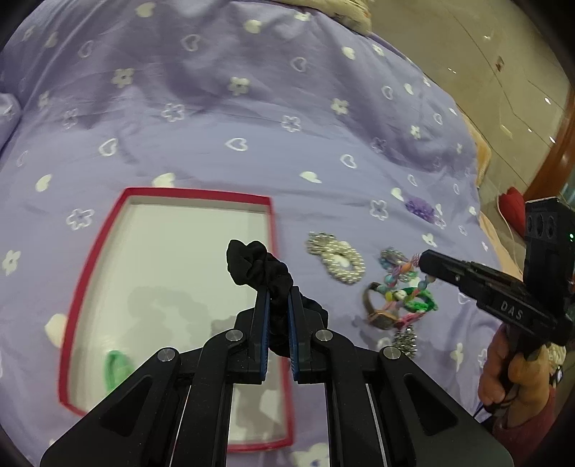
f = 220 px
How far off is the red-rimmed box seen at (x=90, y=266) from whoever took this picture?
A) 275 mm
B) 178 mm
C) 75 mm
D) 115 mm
B
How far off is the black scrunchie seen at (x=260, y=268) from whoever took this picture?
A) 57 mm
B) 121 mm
B
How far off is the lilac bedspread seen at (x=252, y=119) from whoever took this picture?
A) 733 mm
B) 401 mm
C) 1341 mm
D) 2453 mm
B
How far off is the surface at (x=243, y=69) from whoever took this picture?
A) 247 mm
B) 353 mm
B
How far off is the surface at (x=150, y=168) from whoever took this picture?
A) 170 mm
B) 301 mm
B
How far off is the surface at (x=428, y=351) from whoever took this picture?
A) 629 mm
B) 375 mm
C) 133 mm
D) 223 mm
D
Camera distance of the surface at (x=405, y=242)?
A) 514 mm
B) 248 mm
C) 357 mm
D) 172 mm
C
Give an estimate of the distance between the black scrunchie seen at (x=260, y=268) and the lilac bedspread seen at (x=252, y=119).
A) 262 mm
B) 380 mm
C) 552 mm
B
